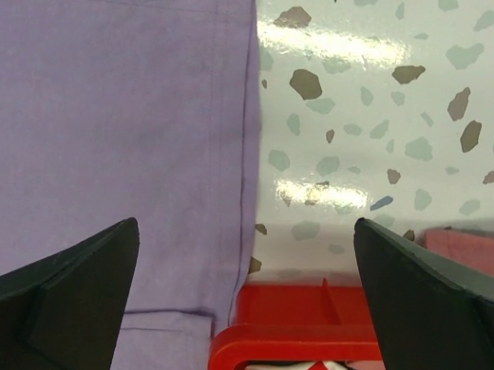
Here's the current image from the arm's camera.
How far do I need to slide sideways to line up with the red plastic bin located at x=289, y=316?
right 2.7 cm
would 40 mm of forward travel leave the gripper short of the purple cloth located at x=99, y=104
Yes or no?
yes
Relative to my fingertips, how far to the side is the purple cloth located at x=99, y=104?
left 8.9 cm
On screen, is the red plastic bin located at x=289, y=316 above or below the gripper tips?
below
